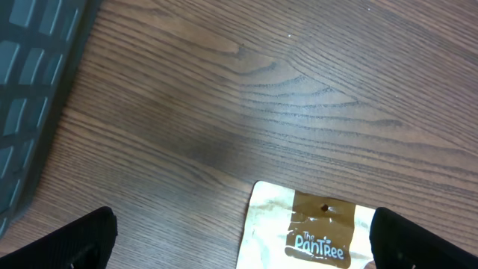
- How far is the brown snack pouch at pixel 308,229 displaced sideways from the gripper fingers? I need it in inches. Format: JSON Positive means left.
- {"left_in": -3.0}
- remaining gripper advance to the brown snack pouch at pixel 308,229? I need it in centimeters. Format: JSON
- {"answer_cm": 12.2}
